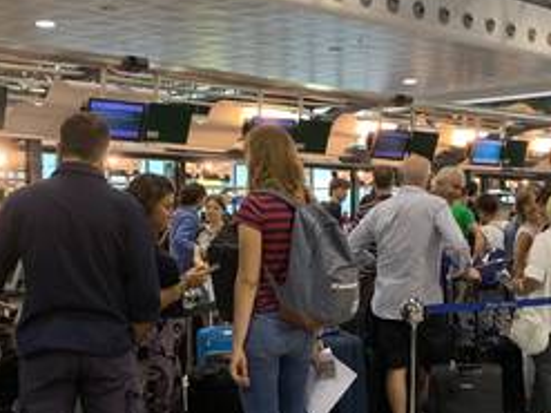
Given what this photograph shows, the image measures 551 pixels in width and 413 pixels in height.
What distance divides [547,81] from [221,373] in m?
19.4

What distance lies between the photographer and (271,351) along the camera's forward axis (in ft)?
11.7

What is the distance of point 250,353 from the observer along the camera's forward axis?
3574mm

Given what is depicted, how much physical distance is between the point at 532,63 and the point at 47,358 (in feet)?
58.5

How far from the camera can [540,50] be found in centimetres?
1892

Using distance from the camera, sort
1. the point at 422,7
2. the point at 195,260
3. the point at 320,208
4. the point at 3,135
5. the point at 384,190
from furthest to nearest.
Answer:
the point at 422,7
the point at 3,135
the point at 195,260
the point at 384,190
the point at 320,208

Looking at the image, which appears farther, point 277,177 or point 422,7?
point 422,7

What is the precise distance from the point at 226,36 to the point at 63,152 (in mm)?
13295

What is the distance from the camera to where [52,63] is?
8.79 m

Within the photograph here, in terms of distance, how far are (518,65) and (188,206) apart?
1326cm

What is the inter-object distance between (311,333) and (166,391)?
83 cm

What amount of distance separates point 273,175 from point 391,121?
908cm

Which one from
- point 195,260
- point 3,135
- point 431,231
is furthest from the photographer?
point 3,135

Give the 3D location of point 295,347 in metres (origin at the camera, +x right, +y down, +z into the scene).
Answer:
(0.07, 0.51, 3.64)

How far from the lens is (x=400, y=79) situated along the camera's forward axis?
20.8m

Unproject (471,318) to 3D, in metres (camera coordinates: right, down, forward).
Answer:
(1.20, 0.68, 6.07)

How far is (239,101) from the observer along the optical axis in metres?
10.9

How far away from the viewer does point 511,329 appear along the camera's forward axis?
5.75 metres

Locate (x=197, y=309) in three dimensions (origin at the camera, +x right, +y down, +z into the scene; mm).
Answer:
(-424, 564, 5524)

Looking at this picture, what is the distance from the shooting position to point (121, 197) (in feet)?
10.5

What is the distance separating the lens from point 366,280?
558cm

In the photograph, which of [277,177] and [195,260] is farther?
[195,260]

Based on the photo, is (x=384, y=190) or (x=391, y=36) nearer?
(x=384, y=190)
